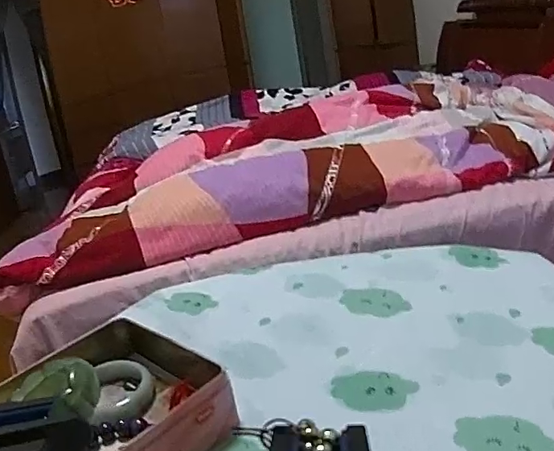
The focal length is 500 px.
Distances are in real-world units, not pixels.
[request] Kindly provide the distance between the spot at pixel (285, 291) and the spot at pixel (5, 207).
[reply] 3.97 m.
[request] Which lies at the greater depth: the spot at pixel (184, 22) or the spot at pixel (457, 135)?
[reply] The spot at pixel (184, 22).
[request] How far is the spot at pixel (523, 226) from me, looking through this camera?
[reply] 1.09 m.
[request] Given the spot at pixel (285, 291) and the spot at pixel (5, 207), return the one farther from the camera.
[reply] The spot at pixel (5, 207).
[request] Let me know the depth of the spot at pixel (512, 146).
[reply] 1.23 m.
